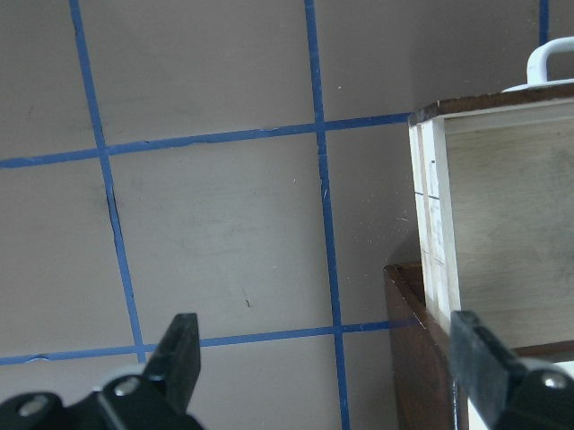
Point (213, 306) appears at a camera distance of 0.488 meters.
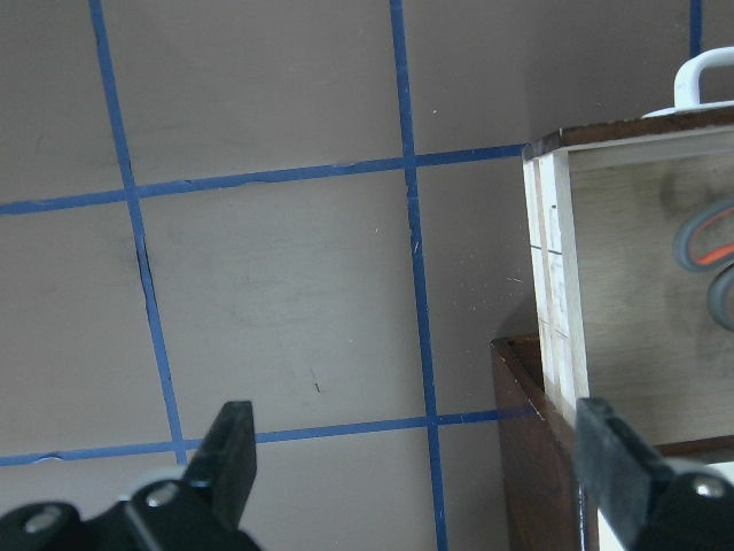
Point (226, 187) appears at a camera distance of 0.453 meters.
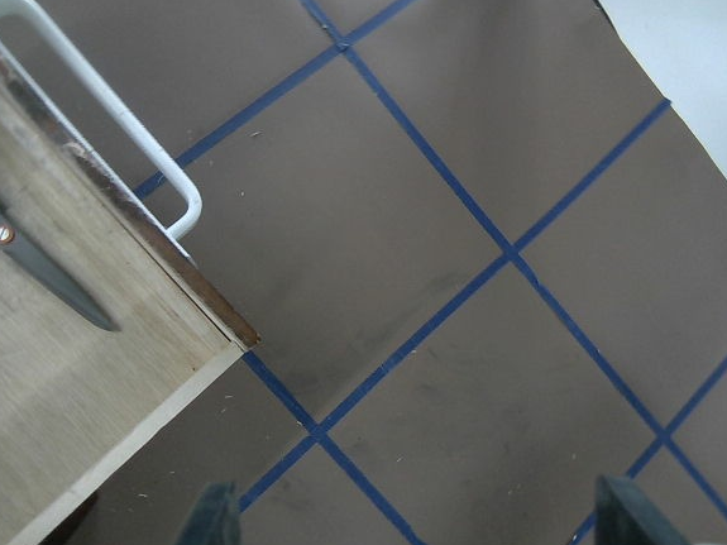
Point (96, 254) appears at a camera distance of 0.354 meters.
